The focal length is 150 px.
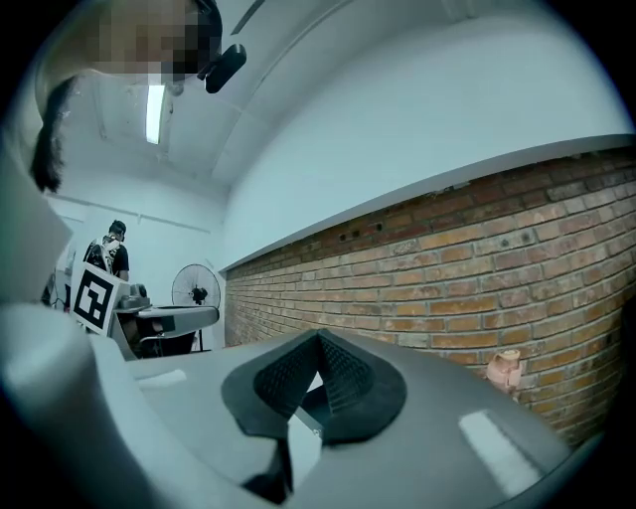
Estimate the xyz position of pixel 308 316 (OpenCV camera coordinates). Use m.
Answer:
(-0.050, 0.377, 0.864)

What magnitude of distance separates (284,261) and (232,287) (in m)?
1.464

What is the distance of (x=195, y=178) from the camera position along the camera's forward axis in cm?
227.8

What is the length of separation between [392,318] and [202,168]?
3596mm

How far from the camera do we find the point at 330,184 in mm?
709

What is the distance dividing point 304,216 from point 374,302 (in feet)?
1.841

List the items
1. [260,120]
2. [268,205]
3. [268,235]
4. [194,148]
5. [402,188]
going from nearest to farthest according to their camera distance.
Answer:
[402,188] → [268,235] → [268,205] → [260,120] → [194,148]

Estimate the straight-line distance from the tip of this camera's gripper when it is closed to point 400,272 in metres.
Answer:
0.559

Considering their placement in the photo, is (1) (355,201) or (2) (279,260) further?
(2) (279,260)

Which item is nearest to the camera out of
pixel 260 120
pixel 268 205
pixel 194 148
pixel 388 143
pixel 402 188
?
pixel 402 188

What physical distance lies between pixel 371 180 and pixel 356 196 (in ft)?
0.290

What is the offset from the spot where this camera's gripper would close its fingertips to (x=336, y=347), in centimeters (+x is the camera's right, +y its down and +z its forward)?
(1.9, 0.7, -1.9)

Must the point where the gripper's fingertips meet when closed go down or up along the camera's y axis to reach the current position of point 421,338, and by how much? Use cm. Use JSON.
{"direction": "down", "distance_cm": 25.7}

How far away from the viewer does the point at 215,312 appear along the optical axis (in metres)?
0.177

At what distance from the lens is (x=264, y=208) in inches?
48.21

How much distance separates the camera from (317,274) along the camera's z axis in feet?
2.856

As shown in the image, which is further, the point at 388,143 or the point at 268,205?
the point at 268,205

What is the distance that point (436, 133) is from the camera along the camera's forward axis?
370 mm

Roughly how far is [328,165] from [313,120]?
60.8 cm

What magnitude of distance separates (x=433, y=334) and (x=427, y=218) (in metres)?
0.436

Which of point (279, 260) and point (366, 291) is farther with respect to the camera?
point (279, 260)

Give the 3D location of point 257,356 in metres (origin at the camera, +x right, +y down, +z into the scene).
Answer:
(-0.030, 0.052, 0.065)

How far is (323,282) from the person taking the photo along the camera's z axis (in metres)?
0.826

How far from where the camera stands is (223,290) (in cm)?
236.5

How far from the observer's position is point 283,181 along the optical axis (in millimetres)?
1068

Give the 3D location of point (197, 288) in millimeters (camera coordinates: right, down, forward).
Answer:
(-1672, 487, 1752)

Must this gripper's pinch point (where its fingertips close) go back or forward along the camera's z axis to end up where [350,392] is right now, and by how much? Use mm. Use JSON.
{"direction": "back", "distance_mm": 40}
